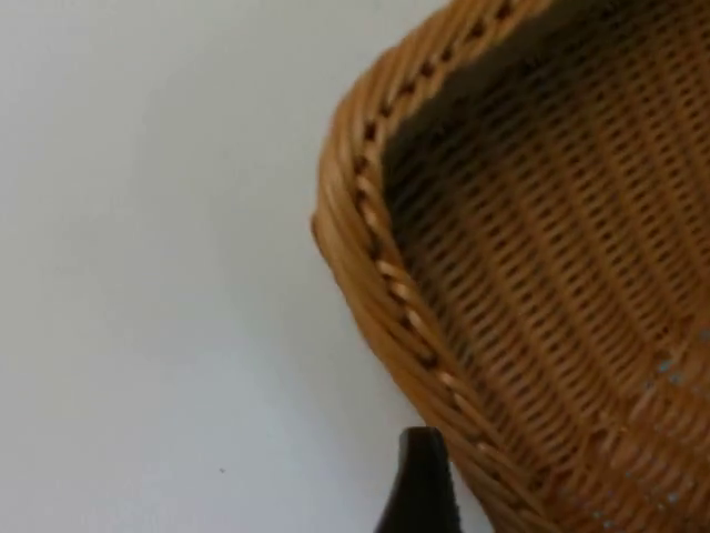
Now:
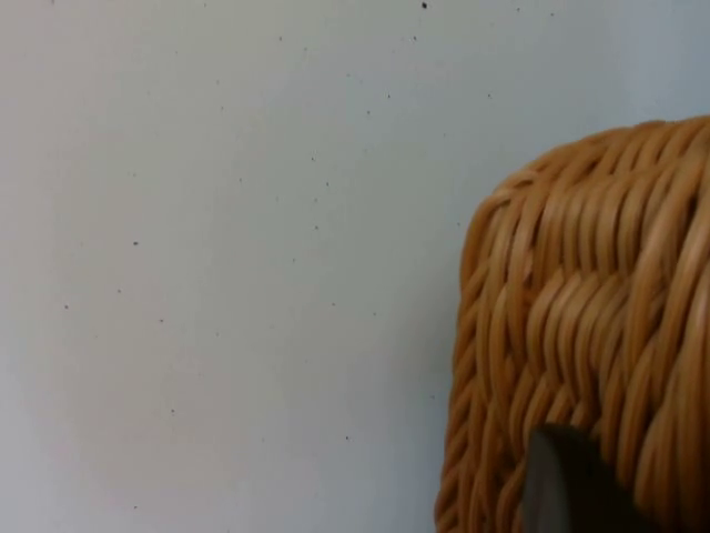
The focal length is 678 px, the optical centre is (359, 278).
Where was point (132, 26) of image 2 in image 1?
out of view
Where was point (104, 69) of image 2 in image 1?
out of view
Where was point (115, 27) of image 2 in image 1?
out of view
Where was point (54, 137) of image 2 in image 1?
out of view
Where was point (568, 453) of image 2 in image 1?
on the gripper
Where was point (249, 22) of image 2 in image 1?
out of view
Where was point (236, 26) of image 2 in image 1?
out of view
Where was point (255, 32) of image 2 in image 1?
out of view
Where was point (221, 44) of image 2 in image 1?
out of view
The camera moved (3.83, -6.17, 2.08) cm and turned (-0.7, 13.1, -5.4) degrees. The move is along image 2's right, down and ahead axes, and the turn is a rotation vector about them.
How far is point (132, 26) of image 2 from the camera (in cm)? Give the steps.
In image 1: out of view, so can't triangulate
Depth by eye ≈ 20.7 cm
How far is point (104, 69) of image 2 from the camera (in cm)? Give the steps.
In image 1: out of view, so can't triangulate
Depth by eye ≈ 20.3 cm
